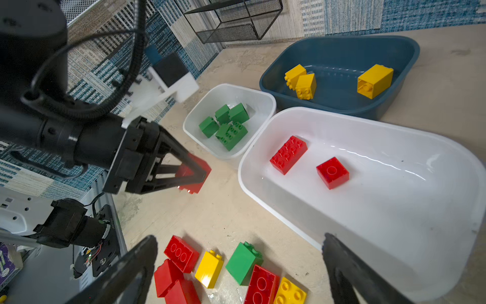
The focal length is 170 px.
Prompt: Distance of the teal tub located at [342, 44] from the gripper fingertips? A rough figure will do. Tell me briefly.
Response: It measures 399 millimetres.

